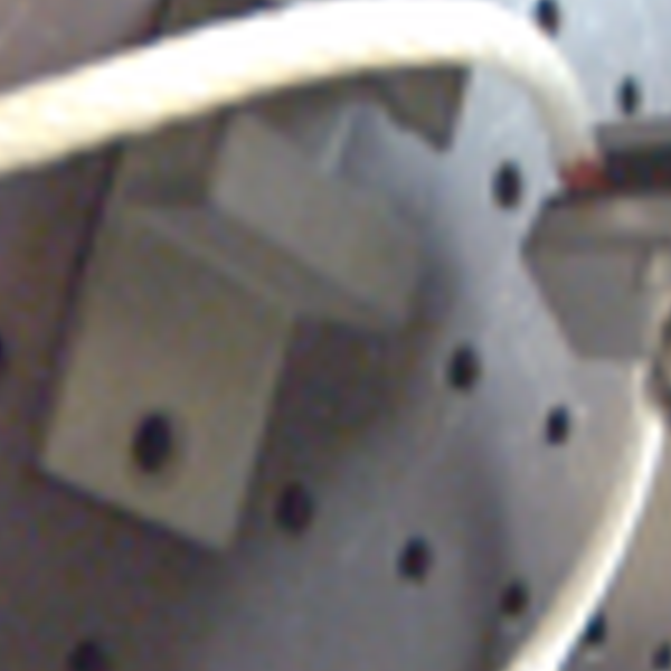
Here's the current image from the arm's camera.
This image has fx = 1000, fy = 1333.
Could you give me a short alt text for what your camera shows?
Grey angled block and pale cables over a perforated surface
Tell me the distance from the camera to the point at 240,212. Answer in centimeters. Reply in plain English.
The point at 240,212 sits about 10.2 centimeters away.
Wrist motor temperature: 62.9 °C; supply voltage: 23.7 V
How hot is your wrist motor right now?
My wrist motor is at 62.9 °C.
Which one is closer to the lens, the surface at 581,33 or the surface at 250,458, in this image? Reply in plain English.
The surface at 250,458 is the nearer one.
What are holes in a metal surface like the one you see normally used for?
Bolting or fixing things down
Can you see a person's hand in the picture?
No, there isn't one.
